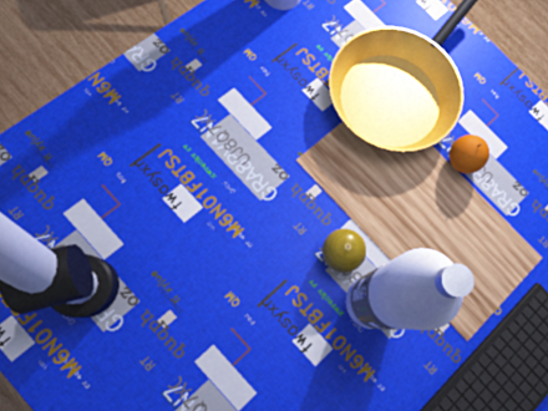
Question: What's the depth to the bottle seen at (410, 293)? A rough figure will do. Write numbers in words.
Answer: Fifteen inches.

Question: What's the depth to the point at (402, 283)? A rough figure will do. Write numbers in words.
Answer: Fifteen inches.

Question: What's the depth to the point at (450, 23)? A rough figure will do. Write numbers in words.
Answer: Twenty-nine inches.

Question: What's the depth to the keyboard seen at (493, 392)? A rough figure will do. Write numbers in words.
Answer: Twenty-three inches.

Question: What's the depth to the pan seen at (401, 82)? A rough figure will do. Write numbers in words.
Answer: Twenty-nine inches.

